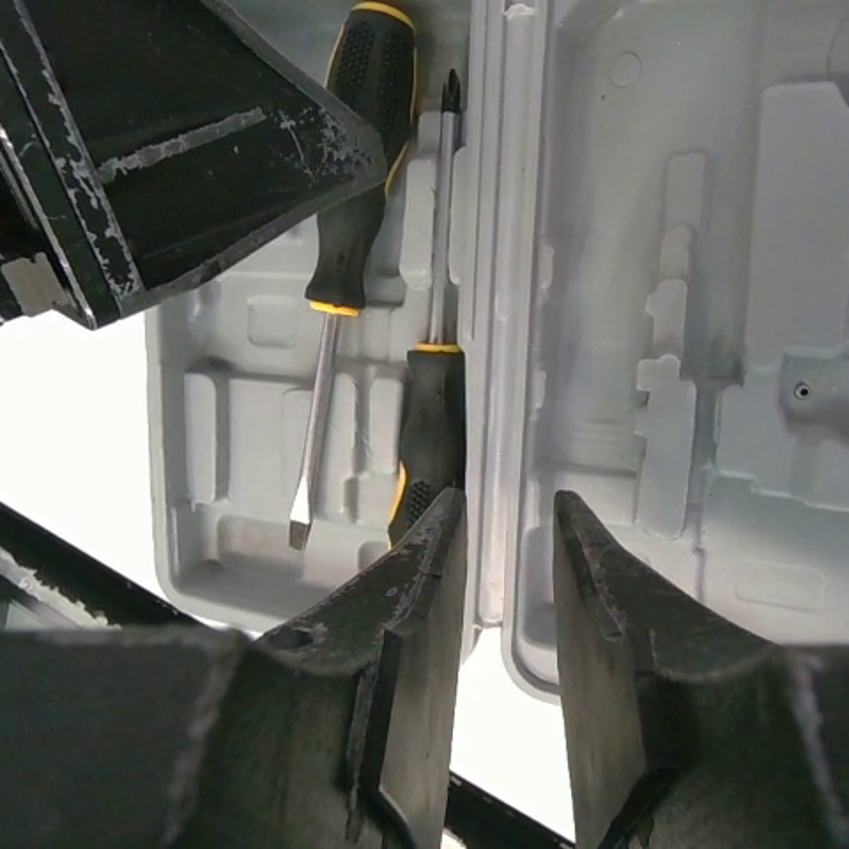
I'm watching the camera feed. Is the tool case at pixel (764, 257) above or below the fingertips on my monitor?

Above

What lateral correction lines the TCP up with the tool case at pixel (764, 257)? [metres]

Right by 0.062 m

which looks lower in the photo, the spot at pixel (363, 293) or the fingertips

The fingertips

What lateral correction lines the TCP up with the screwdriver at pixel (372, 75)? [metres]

Left by 0.036 m

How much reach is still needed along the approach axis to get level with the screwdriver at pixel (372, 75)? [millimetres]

Approx. 109 mm

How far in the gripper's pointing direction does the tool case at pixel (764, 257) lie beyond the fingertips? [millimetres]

Approx. 55 mm

